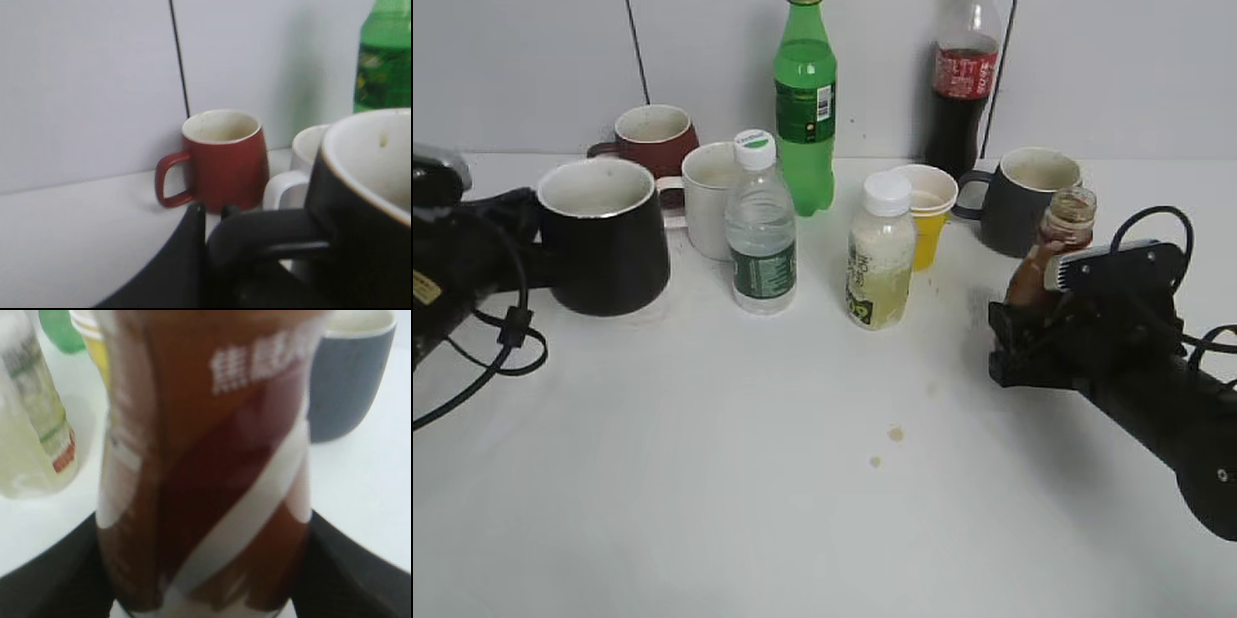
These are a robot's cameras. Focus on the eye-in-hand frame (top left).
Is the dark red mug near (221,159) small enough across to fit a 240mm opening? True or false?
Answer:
True
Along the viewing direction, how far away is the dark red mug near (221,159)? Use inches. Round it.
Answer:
Around 11in
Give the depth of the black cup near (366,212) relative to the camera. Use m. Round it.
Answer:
Around 0.06m
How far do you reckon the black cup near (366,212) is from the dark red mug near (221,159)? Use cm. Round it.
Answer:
Around 22cm
